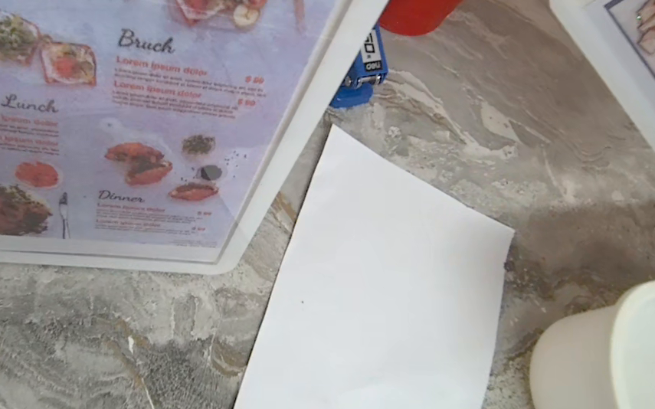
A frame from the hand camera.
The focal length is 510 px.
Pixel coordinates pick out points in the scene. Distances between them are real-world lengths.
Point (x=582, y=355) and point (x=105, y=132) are 260 millimetres apart.
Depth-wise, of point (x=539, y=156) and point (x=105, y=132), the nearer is point (x=105, y=132).
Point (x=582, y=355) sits 298 millimetres from the camera.
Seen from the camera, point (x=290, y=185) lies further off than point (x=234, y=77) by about 145 millimetres.
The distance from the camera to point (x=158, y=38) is 145 millimetres.
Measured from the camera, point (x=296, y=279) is 293 millimetres away.
